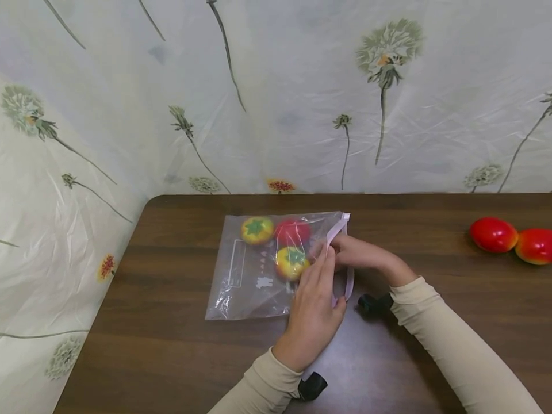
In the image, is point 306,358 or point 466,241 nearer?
point 306,358

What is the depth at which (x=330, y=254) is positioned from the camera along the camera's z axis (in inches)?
18.71

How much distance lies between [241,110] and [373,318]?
1.551 ft

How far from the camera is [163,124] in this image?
528mm

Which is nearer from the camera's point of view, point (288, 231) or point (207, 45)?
point (207, 45)

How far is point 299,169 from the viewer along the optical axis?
0.63 m

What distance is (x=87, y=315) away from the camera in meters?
0.53

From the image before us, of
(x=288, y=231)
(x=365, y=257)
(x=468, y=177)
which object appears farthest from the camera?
(x=468, y=177)

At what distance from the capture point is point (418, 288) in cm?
42.9

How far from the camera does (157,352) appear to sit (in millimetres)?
496

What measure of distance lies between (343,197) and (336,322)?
14.92 inches

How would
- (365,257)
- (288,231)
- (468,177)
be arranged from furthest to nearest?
(468,177) → (288,231) → (365,257)

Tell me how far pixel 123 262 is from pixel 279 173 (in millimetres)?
422

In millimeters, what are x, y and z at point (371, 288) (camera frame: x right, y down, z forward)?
(181, 172, 559)

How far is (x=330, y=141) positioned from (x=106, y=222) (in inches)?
20.25

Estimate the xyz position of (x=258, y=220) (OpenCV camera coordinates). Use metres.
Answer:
(-0.038, 0.032, 0.597)

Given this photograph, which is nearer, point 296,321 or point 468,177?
point 296,321

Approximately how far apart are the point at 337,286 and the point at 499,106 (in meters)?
0.43

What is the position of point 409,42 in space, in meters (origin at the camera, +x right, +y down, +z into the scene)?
(0.180, -0.247, 0.401)

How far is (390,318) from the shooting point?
514 mm

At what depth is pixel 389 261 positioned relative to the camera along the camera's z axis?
0.46 meters

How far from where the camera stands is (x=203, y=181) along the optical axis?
0.69m

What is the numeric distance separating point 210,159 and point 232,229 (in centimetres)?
17.7
